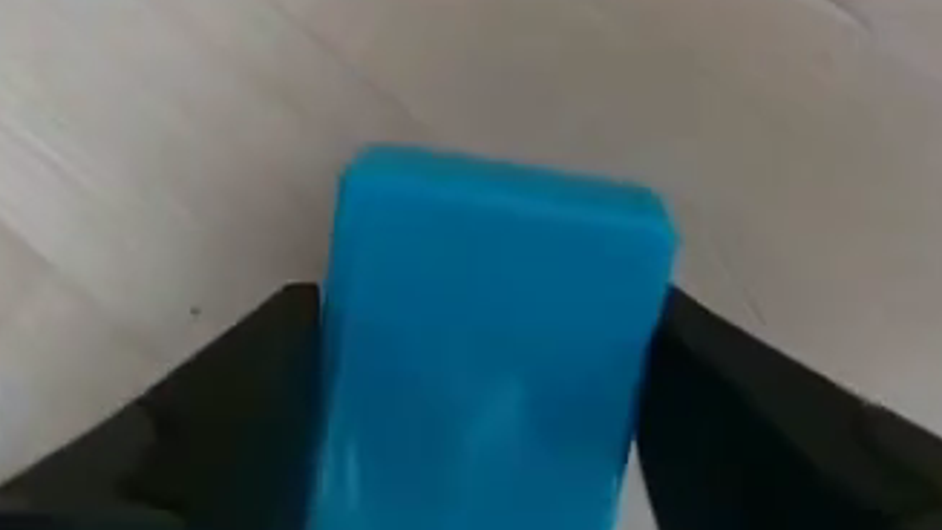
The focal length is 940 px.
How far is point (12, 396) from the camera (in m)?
0.11
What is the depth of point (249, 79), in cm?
9.7
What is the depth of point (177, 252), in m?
0.10
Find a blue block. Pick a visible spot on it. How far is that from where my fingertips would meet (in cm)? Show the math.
Where the fingertips would meet: at (469, 325), depth ≈ 11.0 cm
Blue block: at (499, 263), depth ≈ 8.9 cm
Ahead = object depth - fingertip depth = 8.9 - 11.0 = -2.1 cm
Right of the fingertips ≈ 0.1 cm
Down from the fingertips ≈ -0.9 cm
Distance = √(ahead² + right² + down²) = √((-2.1)² + 0.1² + (-0.9)²) = 2.3 cm
